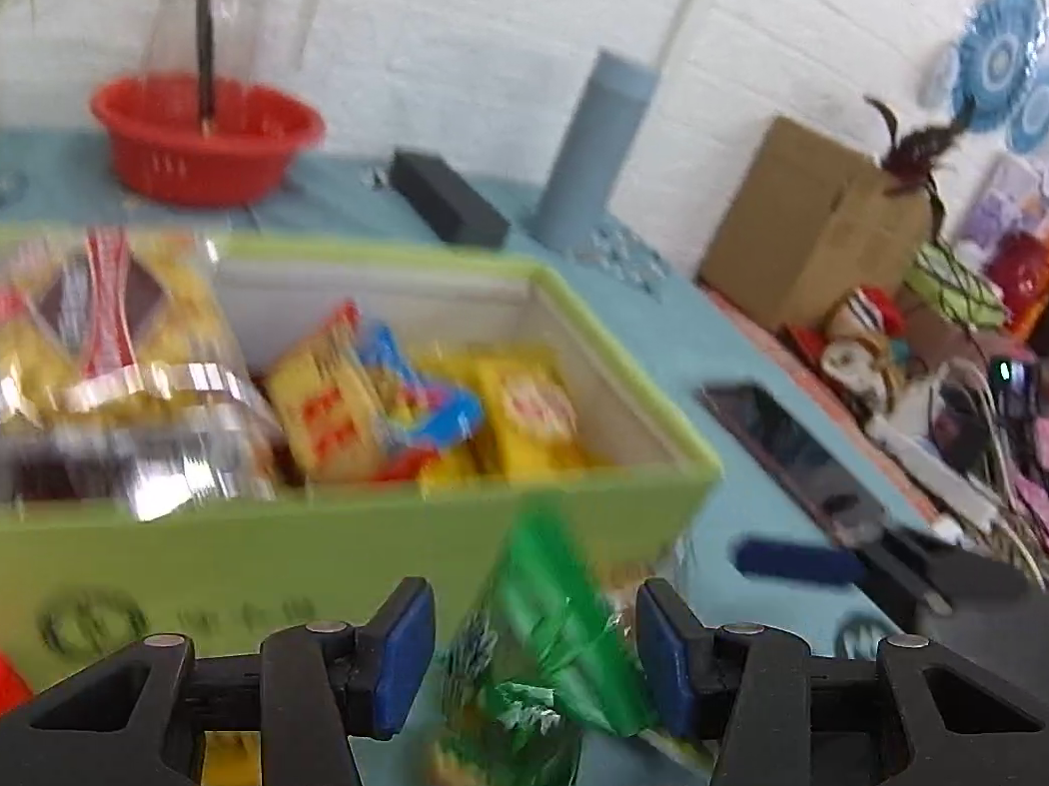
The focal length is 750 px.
**Question:** Could you tell me the width of the grey cylinder? [millimetres] Digits only.
**Answer:** 56

**Question:** Work out how far the phone at (825, 490) is from the camera's viewpoint. [millimetres] Digits only.
**Answer:** 480

**Question:** Between the grey cylinder and the green-rimmed cardboard box, what's closest to the camera?
**Answer:** green-rimmed cardboard box

**Question:** How distant is the phone at (825, 490) from the green-rimmed cardboard box at (59, 585)? [millimetres] Digits only.
**Answer:** 449

